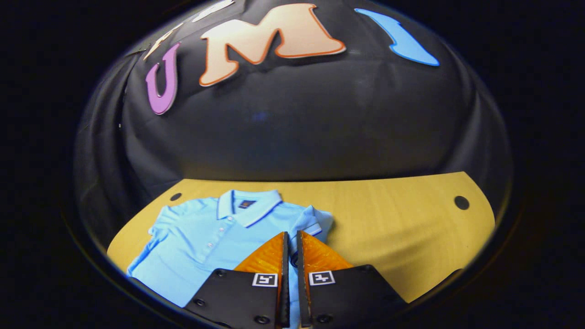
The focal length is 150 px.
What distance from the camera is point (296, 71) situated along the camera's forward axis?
0.241 m

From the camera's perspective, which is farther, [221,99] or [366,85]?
[221,99]

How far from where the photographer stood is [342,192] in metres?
0.290

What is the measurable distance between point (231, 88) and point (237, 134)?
0.133 m

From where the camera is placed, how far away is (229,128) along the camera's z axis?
33.3cm

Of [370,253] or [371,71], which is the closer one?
[370,253]

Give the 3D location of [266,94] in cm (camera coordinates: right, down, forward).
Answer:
(-5.7, -18.2, 27.7)

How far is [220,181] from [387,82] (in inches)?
22.12

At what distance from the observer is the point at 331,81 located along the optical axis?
0.242m

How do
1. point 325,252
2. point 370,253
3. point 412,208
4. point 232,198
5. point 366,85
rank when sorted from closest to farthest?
point 325,252 → point 370,253 → point 412,208 → point 366,85 → point 232,198

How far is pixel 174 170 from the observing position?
46.3 centimetres

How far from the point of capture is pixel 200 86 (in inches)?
10.68

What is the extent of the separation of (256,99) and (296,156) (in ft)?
0.587

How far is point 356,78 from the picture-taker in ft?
0.747

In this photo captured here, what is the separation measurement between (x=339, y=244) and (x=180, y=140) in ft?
1.760

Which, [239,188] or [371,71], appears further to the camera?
[239,188]

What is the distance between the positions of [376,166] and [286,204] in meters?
0.237

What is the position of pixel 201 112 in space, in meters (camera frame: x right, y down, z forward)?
(-0.249, -0.172, 0.316)

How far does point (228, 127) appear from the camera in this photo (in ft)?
1.088

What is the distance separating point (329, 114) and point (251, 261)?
302 mm

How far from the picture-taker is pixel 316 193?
0.992 ft

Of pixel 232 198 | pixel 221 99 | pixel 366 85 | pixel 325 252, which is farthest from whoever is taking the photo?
pixel 232 198

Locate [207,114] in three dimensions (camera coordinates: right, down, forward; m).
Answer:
(-0.227, -0.162, 0.317)
